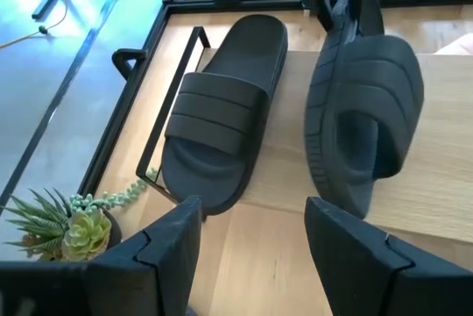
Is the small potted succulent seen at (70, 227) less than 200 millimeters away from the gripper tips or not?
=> No.
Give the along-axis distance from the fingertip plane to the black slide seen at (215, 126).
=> 5.7 inches.
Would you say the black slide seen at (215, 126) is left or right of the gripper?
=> Left.
